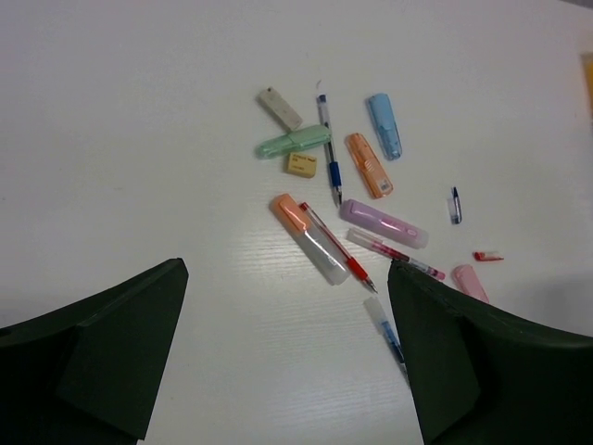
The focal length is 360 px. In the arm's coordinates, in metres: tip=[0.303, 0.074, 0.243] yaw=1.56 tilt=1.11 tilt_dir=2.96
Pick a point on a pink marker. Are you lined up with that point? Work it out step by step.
Pink marker: pixel (361, 238)
Where the gripper would land if lowered straight down: (221, 287)
Offset right in the image ≈ 0.161 m
Offset up in the image ≈ 0.057 m
Image right, in the arm's axes = (cos(yaw), sin(yaw)) = (cos(1.56), sin(1.56)) = (0.011, 1.000)
Image up, in the arm's axes = (-sin(yaw), cos(yaw)) = (-1.000, 0.011)
Move = offset right × image right + offset up × image up = 0.161 × (0.011, 1.000) + 0.057 × (-1.000, 0.011) = (-0.055, 0.162) m
New position = tip + move = (0.303, 0.074) + (-0.055, 0.162) = (0.248, 0.236) m
Length of the move = √((-0.055)² + 0.162²) = 0.171 m
Lined up (within 0.02 m)? 0.171 ≥ 0.02, so no
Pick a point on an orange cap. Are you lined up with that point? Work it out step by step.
Orange cap: pixel (287, 210)
Where the gripper would land if lowered straight down: (221, 287)
Offset right in the image ≈ 0.066 m
Offset up in the image ≈ 0.081 m
Image right, in the arm's axes = (cos(yaw), sin(yaw)) = (cos(1.56), sin(1.56)) = (0.011, 1.000)
Image up, in the arm's axes = (-sin(yaw), cos(yaw)) = (-1.000, 0.011)
Move = offset right × image right + offset up × image up = 0.066 × (0.011, 1.000) + 0.081 × (-1.000, 0.011) = (-0.080, 0.067) m
New position = tip + move = (0.303, 0.074) + (-0.080, 0.067) = (0.223, 0.141) m
Length of the move = √((-0.080)² + 0.067²) = 0.104 m
Lined up (within 0.02 m)? 0.104 ≥ 0.02, so no
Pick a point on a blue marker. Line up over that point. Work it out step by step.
Blue marker: pixel (380, 106)
Where the gripper would land if lowered straight down: (221, 287)
Offset right in the image ≈ 0.187 m
Offset up in the image ≈ 0.223 m
Image right, in the arm's axes = (cos(yaw), sin(yaw)) = (cos(1.56), sin(1.56)) = (0.011, 1.000)
Image up, in the arm's axes = (-sin(yaw), cos(yaw)) = (-1.000, 0.011)
Move = offset right × image right + offset up × image up = 0.187 × (0.011, 1.000) + 0.223 × (-1.000, 0.011) = (-0.221, 0.189) m
New position = tip + move = (0.303, 0.074) + (-0.221, 0.189) = (0.082, 0.263) m
Length of the move = √((-0.221)² + 0.189²) = 0.291 m
Already lined up (within 0.02 m)? 0.291 ≥ 0.02, so no
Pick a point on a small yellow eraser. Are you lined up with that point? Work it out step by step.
Small yellow eraser: pixel (301, 164)
Where the gripper would land if lowered straight down: (221, 287)
Offset right in the image ≈ 0.083 m
Offset up in the image ≈ 0.135 m
Image right, in the arm's axes = (cos(yaw), sin(yaw)) = (cos(1.56), sin(1.56)) = (0.011, 1.000)
Image up, in the arm's axes = (-sin(yaw), cos(yaw)) = (-1.000, 0.011)
Move = offset right × image right + offset up × image up = 0.083 × (0.011, 1.000) + 0.135 × (-1.000, 0.011) = (-0.134, 0.084) m
New position = tip + move = (0.303, 0.074) + (-0.134, 0.084) = (0.169, 0.158) m
Length of the move = √((-0.134)² + 0.084²) = 0.158 m
Lined up (within 0.02 m)? 0.158 ≥ 0.02, so no
